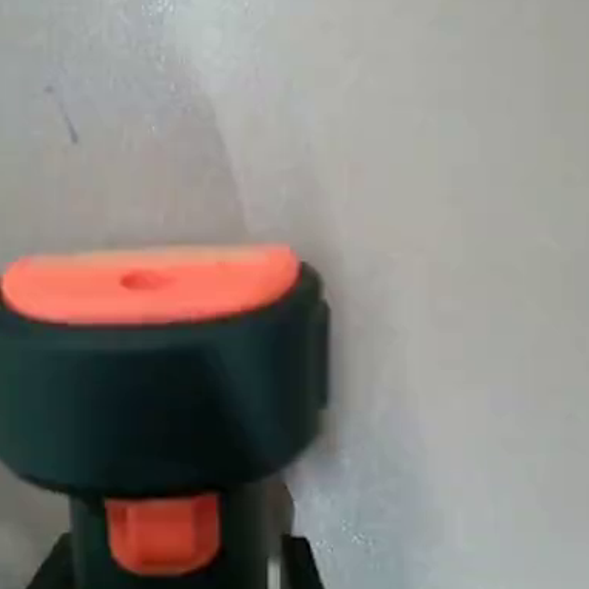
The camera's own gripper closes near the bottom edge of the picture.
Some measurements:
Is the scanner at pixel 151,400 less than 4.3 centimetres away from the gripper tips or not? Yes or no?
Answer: no
